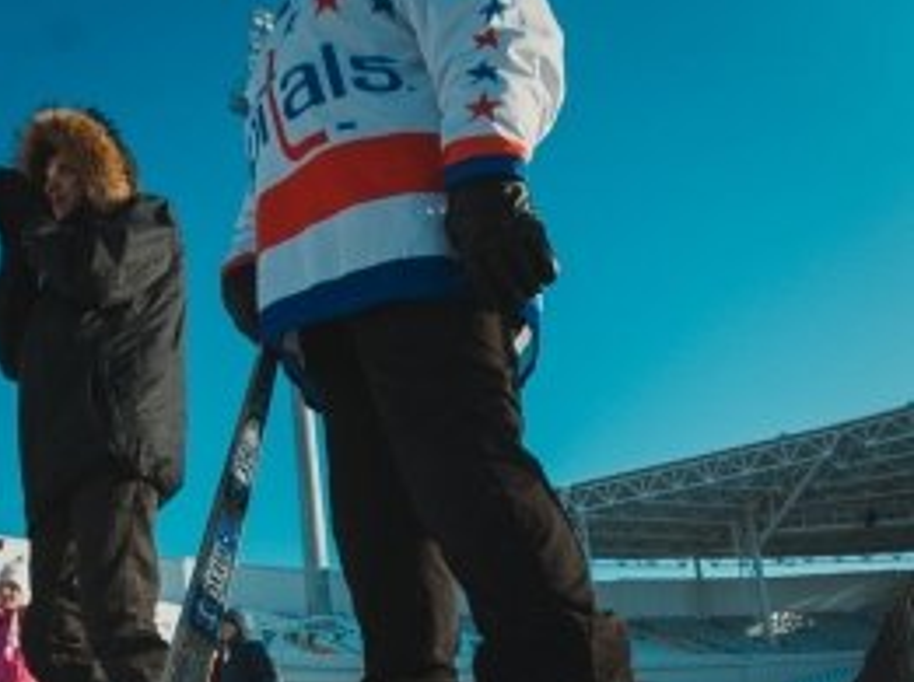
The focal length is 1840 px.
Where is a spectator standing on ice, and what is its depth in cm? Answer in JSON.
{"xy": [421, 330], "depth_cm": 273.5}
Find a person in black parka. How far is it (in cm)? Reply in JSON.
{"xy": [89, 445], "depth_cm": 378.7}
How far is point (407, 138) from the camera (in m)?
2.806
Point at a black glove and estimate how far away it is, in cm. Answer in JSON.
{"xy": [499, 243], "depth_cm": 252.7}
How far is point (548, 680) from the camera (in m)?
2.658
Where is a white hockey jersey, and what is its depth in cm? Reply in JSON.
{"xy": [390, 106], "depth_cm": 283.0}
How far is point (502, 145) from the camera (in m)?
2.582
